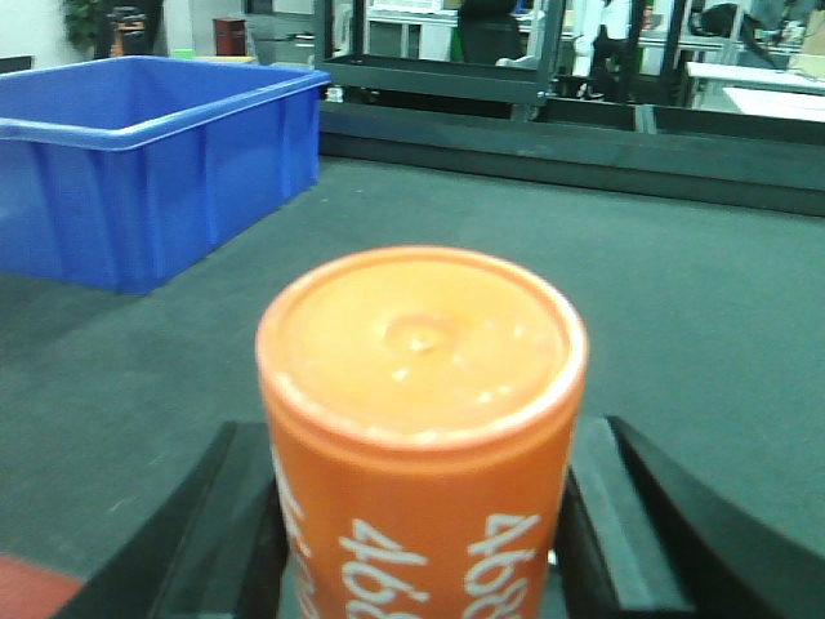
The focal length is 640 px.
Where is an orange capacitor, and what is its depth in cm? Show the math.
Location: (419, 386)
Edges: (270, 432), (572, 432)
Size in the image = 572 - 270 = 302 px
Physical size: about 3.8 cm
Depth = focal length * physical size / size in the image = 640 * 3.8 / 302 = 8.1 cm
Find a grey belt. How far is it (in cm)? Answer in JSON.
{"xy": [669, 297], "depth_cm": 71.8}
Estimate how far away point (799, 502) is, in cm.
44.3
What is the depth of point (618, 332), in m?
0.644
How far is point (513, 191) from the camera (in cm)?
103.3
